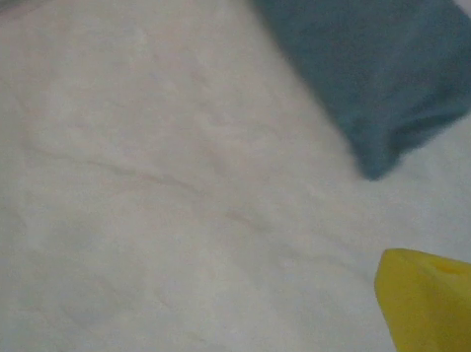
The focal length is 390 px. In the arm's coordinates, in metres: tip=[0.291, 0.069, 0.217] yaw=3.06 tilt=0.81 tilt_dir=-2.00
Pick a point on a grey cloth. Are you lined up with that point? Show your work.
Grey cloth: pixel (397, 64)
Going straight down, the gripper lands at: (88, 254)
Offset right in the image ≈ 0.255 m
Offset up in the image ≈ 0.156 m
Image right, in the arm's axes = (cos(yaw), sin(yaw)) = (cos(3.06), sin(3.06)) = (-0.997, 0.082)
Image up, in the arm's axes = (-sin(yaw), cos(yaw)) = (-0.082, -0.997)
Move = offset right × image right + offset up × image up = 0.255 × (-0.997, 0.082) + 0.156 × (-0.082, -0.997) = (-0.267, -0.135) m
New position = tip + move = (0.291, 0.069) + (-0.267, -0.135) = (0.024, -0.066) m
Distance to move = √((-0.267)² + (-0.135)²) = 0.299 m
Lined up (within 0.02 m)? 0.299 ≥ 0.02, so no
